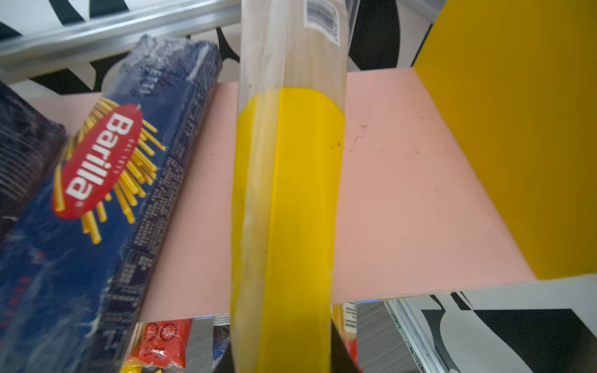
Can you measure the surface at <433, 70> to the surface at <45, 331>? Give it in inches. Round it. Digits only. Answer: 12
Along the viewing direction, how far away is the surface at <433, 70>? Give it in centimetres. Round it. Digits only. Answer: 20
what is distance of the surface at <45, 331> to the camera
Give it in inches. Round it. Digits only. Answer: 4
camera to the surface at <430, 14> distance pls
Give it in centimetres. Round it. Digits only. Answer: 23
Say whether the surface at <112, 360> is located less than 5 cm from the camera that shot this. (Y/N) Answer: N
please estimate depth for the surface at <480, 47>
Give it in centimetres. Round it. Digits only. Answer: 15
